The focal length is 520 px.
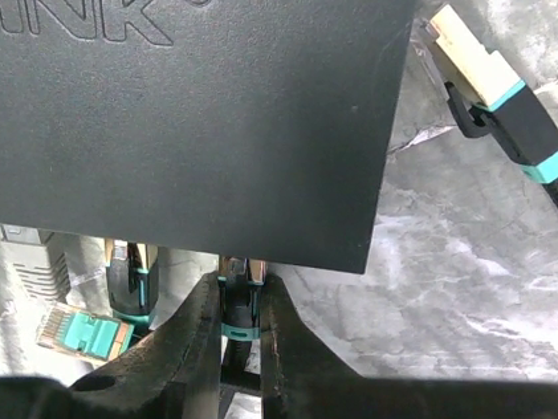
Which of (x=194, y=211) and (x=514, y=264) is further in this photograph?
(x=514, y=264)

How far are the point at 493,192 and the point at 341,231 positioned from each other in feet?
0.142

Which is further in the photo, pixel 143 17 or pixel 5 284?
pixel 5 284

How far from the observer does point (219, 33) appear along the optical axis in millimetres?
89

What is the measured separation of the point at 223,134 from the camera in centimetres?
9.8

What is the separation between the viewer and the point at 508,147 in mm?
108

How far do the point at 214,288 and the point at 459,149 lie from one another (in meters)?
0.067

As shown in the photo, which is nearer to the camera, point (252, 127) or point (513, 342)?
point (252, 127)

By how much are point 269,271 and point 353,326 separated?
0.031m

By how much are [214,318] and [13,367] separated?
12.1cm

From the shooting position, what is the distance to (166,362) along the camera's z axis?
8.3 cm

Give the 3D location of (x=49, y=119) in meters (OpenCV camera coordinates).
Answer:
(-0.045, -0.017, 0.100)

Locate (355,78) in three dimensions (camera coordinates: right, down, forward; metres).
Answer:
(0.013, -0.022, 0.090)

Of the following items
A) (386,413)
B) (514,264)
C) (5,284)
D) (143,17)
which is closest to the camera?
(386,413)

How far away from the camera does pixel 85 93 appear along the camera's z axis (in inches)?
3.81

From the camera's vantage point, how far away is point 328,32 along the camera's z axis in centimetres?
8.7

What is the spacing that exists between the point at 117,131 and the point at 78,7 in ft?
0.075

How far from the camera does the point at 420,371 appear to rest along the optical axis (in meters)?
0.159

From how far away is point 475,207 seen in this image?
5.04 inches

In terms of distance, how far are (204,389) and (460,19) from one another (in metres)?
0.088

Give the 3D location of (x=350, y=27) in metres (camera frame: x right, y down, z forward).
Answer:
(0.012, -0.030, 0.086)

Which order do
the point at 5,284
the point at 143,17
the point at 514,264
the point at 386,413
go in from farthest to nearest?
the point at 5,284 → the point at 514,264 → the point at 143,17 → the point at 386,413

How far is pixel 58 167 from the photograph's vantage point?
0.105 metres
